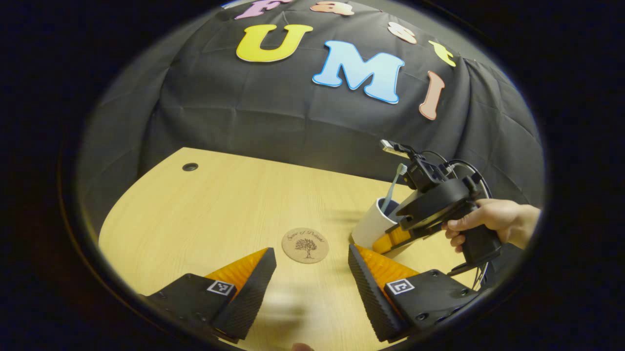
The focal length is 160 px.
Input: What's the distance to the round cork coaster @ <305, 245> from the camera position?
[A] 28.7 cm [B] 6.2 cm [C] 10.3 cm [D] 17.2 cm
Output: [A]
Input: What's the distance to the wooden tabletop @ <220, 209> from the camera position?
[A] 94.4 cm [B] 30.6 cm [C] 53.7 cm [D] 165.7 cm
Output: [B]
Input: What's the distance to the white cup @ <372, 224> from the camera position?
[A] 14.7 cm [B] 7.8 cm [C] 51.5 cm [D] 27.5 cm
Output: [D]
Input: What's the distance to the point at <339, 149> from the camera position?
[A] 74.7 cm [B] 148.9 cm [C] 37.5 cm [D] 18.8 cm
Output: [A]
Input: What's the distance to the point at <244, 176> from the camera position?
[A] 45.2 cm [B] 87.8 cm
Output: [A]
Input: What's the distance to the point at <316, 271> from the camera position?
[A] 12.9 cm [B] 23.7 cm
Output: [B]
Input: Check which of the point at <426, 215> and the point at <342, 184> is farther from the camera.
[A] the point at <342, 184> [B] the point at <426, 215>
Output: [A]
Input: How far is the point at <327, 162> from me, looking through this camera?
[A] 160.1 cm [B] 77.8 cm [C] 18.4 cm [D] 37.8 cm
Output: [B]
